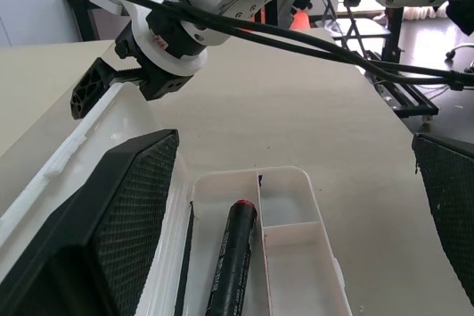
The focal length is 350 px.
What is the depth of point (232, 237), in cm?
21.0
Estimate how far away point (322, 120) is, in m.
0.37
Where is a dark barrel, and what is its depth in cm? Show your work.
Position in the image: (227, 272)
Opposite edges: (217, 265), (249, 272)
Size in pixels = sqrt((249 - 217)**2 + (272 - 265)**2) = 33 px
Actual size ~ 1.8 cm
Depth = focal length * actual size / size in pixels = 350 * 1.8 / 33 = 19.1 cm
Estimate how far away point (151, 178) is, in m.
0.08
